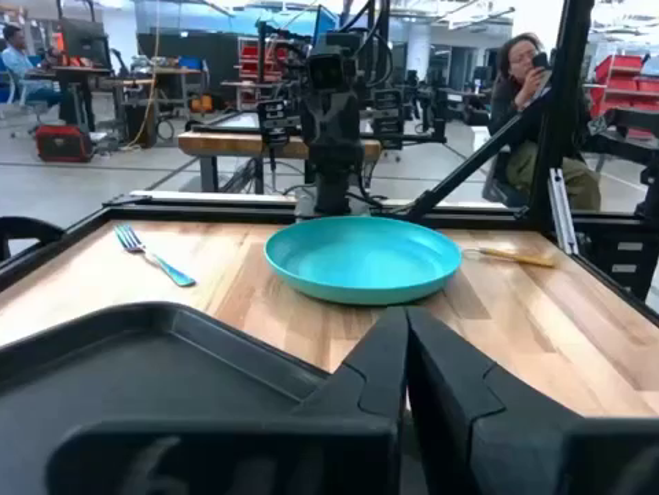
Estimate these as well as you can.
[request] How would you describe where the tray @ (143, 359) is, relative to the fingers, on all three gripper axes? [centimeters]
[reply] 20.8 cm left; 16.6 cm down; 23.4 cm forward
